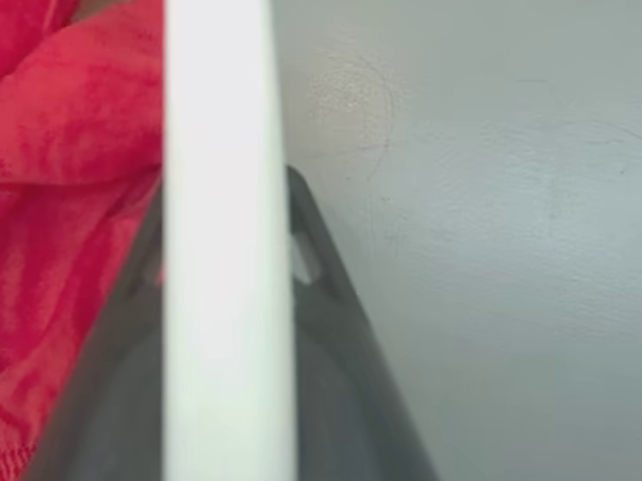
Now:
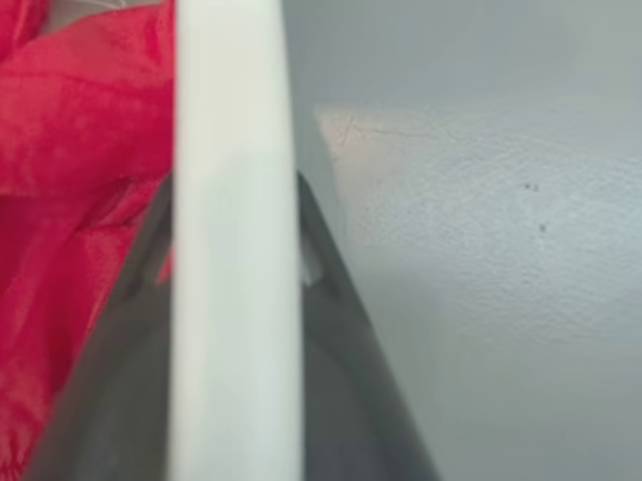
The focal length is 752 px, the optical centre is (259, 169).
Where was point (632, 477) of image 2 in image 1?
[629, 99]
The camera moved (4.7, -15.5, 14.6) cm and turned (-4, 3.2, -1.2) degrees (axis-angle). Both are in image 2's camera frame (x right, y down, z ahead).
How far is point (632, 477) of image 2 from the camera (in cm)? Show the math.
Match in image 1: (629, 99)
Lens distortion: small
Without the rotation = (629, 99) rotated by (4, -3.2, 1.2) degrees = (583, 55)
Shift in y = 55 - 477 = -422 px
Pixels from centre = 55 - 169 = -114 px
Depth = (focal length × move down - pixels from centre × move ahead) / shift = (752 × (-15.5) - (-114) × 14.6) / (-422) = (-11656 - (-1664.4)) / (-422) = -9991.6 / (-422) = 23.7 cm
